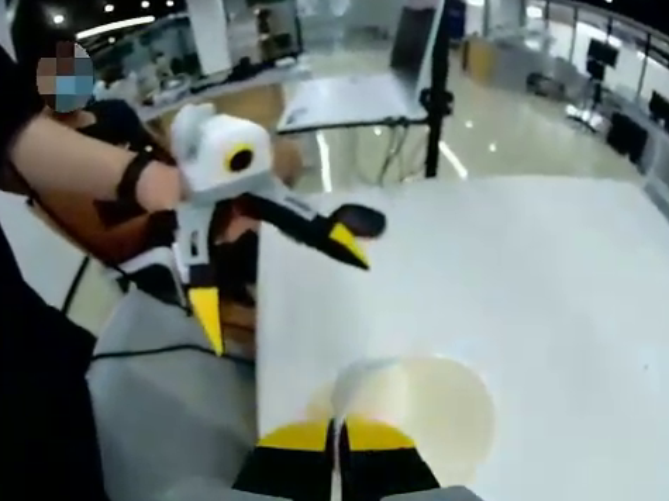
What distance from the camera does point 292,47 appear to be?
15.212ft

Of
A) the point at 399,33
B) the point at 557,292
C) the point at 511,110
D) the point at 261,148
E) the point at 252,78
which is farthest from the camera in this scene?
the point at 511,110

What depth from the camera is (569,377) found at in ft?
0.913

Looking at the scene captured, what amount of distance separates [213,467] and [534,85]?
5771 millimetres

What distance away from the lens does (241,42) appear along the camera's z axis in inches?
172.39

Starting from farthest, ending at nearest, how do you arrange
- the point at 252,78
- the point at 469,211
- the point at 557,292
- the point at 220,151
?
the point at 252,78, the point at 469,211, the point at 557,292, the point at 220,151

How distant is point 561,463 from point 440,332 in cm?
24.2

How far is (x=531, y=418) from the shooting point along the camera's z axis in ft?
0.837

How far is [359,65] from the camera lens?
12.966ft

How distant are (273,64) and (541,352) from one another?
6.691 feet

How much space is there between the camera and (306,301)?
404mm

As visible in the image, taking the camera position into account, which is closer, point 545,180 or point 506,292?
point 506,292

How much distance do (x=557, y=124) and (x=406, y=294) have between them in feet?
14.661

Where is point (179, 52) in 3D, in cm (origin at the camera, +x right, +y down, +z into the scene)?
(-286.5, -386.4, 419.6)

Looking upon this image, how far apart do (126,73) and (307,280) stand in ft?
21.286

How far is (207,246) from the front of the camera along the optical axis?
0.720 ft

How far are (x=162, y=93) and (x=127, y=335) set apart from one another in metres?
1.851

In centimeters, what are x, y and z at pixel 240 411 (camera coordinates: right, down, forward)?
(-11.5, 19.2, 31.0)

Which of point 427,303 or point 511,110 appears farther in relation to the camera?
point 511,110

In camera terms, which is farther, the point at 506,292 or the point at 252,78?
the point at 252,78

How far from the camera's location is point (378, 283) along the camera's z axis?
1.364ft

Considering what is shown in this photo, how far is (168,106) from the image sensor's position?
4.852 feet

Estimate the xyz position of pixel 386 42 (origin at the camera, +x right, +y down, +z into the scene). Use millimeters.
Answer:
(976, -4024, 4675)
